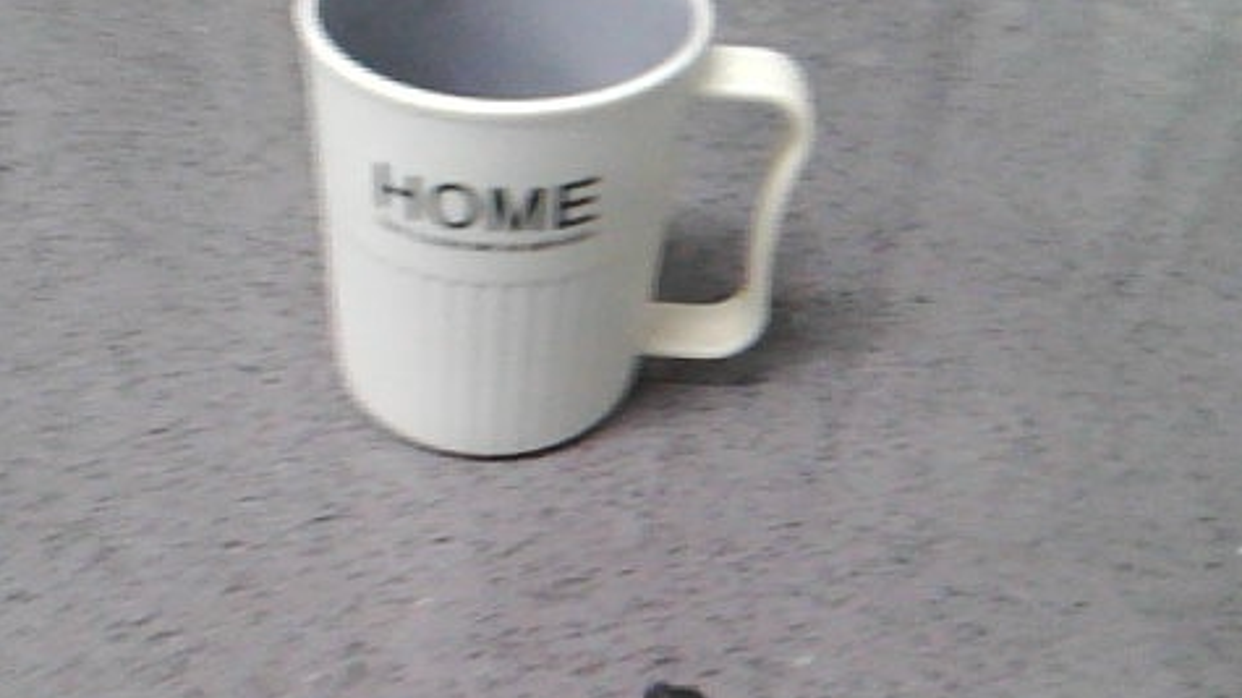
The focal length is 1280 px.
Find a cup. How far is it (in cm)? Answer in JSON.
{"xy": [505, 64], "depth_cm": 30.8}
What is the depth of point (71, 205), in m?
0.370
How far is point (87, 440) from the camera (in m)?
0.306
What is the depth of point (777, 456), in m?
0.310
